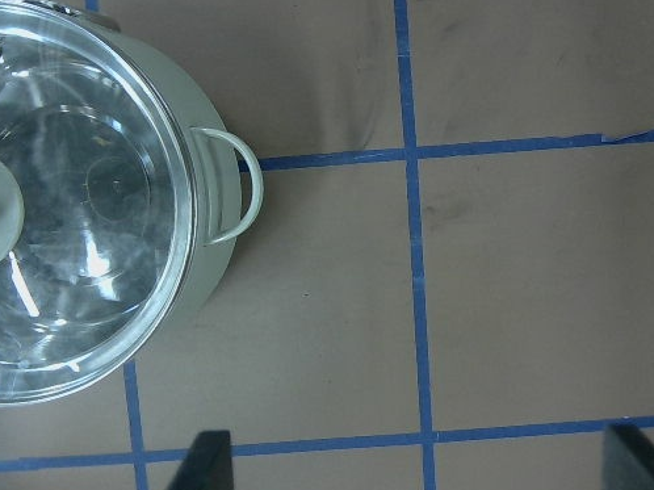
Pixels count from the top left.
Query: The lid: still ahead of the fingertips after they advance 50 centimeters in the direction they face?
Result: No.
Query: Is the lid left or right of the gripper, and by how much? Answer in a sentence.
Result: I'd say 19.2 centimeters to the left.
Query: Gripper vs the lid in the camera picture: move up or move down to point straight at it? Answer in a sentence.
Result: Shift up.
